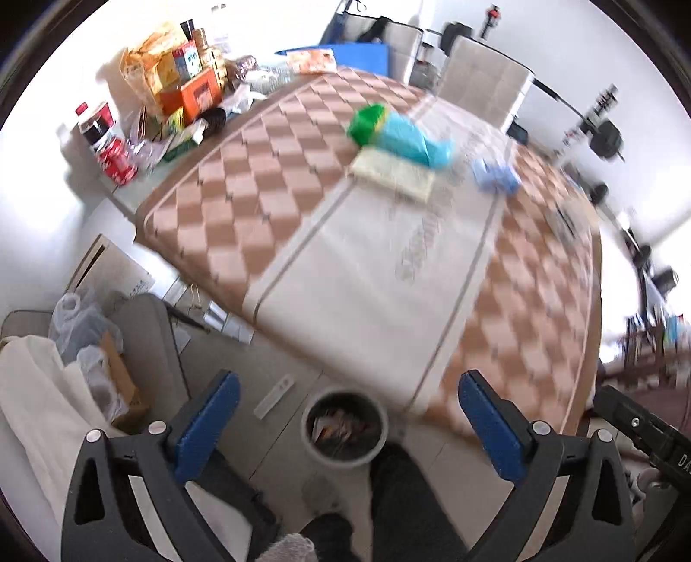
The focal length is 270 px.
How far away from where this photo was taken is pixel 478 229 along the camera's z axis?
15.28 inches

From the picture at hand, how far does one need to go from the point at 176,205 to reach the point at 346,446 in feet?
2.606

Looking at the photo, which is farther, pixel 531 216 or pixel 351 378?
pixel 531 216

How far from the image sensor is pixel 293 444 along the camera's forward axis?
84.5cm

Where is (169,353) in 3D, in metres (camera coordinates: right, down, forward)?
(-0.442, 0.153, 0.541)

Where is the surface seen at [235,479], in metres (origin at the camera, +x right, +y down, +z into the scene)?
(-0.409, 0.682, 0.726)

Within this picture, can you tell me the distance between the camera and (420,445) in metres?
0.870

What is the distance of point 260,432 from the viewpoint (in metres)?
0.849

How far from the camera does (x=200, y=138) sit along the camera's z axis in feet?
1.292

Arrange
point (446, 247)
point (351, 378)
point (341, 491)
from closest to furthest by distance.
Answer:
point (351, 378) → point (446, 247) → point (341, 491)

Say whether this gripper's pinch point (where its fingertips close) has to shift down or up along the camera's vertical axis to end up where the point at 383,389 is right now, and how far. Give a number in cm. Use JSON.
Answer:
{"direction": "down", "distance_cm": 8.5}

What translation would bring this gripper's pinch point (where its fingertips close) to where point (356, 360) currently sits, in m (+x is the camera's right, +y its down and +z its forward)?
(0.011, 0.047, 0.180)

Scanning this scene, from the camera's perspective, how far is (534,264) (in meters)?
0.378

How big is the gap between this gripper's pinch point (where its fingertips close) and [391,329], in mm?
200

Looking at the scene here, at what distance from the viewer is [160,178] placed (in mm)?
382

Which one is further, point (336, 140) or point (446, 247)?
point (336, 140)

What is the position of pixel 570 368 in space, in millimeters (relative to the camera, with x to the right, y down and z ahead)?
(377, 129, 318)

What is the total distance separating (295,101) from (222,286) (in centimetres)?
45.2

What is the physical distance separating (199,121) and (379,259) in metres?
0.448

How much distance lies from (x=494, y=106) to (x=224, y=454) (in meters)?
1.928

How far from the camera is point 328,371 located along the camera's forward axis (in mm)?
339

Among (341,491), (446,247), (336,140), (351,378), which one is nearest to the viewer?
(351,378)

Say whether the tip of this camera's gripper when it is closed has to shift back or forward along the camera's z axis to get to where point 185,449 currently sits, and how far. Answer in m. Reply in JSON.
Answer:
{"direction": "back", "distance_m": 0.072}

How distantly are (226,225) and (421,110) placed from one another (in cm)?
51.4

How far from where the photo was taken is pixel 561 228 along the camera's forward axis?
0.399 meters

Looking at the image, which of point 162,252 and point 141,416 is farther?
point 141,416

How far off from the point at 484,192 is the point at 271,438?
3.250ft
